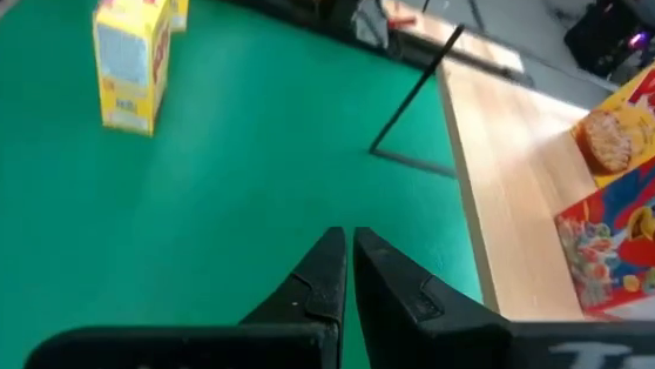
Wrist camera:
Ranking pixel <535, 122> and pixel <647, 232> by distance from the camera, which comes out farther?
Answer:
Pixel <535, 122>
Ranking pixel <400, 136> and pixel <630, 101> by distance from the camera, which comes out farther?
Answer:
Pixel <400, 136>
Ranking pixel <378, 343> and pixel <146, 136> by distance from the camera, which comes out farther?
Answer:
Pixel <146, 136>
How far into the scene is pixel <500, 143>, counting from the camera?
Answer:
About 308 millimeters
